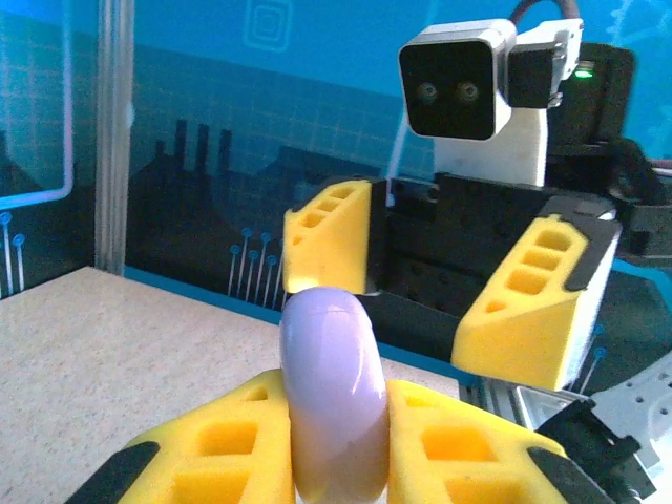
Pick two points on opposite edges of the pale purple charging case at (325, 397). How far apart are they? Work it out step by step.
True span ≈ 1.8 cm
Edge pixels: (287, 402), (385, 390)
Span in pixels = √((385 − 287)² + (402 − 390)²) = 99 px
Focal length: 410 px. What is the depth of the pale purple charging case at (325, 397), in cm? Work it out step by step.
Depth = focal length × true span ÷ span in pixels = 410 × 1.8 ÷ 99 = 7.5 cm
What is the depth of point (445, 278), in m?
0.201
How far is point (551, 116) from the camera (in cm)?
21.8
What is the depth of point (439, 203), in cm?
19.5
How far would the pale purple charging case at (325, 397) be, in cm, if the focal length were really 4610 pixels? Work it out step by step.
Depth = focal length × true span ÷ span in pixels = 4610 × 1.8 ÷ 99 = 83.8 cm
